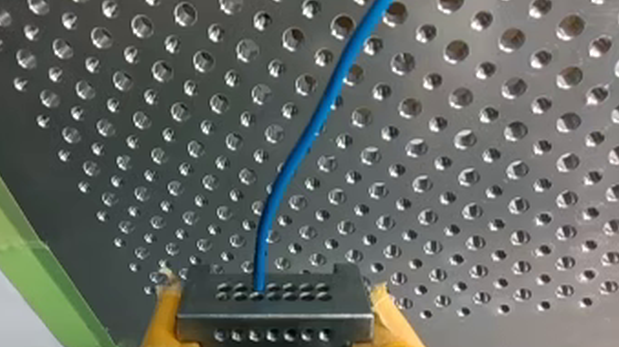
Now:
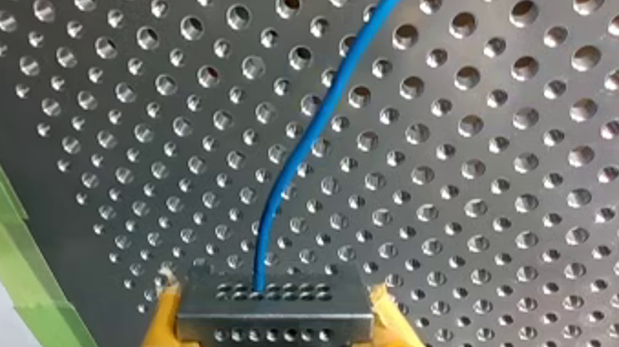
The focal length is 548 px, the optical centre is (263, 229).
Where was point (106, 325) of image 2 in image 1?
[84, 265]
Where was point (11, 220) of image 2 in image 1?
out of view
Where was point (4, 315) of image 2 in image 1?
out of view
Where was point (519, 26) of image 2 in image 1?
out of view
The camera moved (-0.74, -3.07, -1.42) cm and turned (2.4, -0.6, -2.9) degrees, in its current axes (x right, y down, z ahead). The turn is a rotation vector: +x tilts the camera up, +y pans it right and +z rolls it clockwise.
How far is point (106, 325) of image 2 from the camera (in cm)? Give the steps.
Match in image 1: (84, 265)
Lens distortion: small
Corrected for the turn = (84, 265) rotated by (-2.4, 0.6, 2.9) degrees = (88, 279)
Shift in y = 279 - 325 = -46 px
Pixels from centre = 279 - 229 = 50 px
Depth = (focal length * move down - pixels from centre * move ahead) / shift = (548 * (-3.07) - 50 * (-1.42)) / (-46) = (-1682.36 - (-71)) / (-46) = -1611.36 / (-46) = 35.0 cm
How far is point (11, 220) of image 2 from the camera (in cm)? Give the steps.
Match in image 1: out of view, so can't triangulate
Depth ~ 31.0 cm
